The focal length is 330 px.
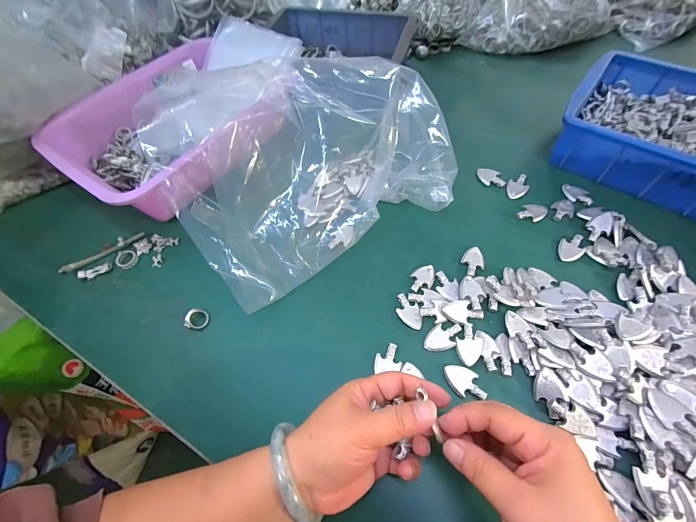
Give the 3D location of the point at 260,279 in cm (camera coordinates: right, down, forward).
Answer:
(-9.6, 2.0, 36.0)

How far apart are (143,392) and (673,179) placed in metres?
0.60

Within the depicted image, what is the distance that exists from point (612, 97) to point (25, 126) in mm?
744

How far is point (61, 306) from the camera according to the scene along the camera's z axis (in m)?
0.37

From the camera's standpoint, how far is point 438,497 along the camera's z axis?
0.845ft

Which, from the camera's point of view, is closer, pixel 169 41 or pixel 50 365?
pixel 50 365

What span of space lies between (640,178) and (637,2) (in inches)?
16.67

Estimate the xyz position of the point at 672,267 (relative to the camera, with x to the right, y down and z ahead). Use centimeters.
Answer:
(32.8, 0.7, 33.0)

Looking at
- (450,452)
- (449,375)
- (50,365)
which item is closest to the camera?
(450,452)

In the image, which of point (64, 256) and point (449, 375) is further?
point (64, 256)

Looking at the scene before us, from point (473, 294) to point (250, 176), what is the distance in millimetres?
291

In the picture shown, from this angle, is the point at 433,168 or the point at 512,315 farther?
the point at 433,168

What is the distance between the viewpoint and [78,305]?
371mm

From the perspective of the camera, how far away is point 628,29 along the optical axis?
0.57 meters

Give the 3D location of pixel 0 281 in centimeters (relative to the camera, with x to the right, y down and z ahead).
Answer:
(-42.4, 2.5, 39.9)

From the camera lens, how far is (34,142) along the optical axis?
1.335ft

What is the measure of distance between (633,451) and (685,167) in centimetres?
29.5

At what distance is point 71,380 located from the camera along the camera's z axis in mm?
523

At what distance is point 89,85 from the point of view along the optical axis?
1.526 feet

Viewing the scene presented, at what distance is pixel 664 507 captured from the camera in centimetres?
23.4

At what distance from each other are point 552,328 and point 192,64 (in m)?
0.62

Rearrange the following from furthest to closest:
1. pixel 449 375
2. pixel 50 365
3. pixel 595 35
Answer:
pixel 595 35
pixel 50 365
pixel 449 375

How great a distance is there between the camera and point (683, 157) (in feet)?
1.13
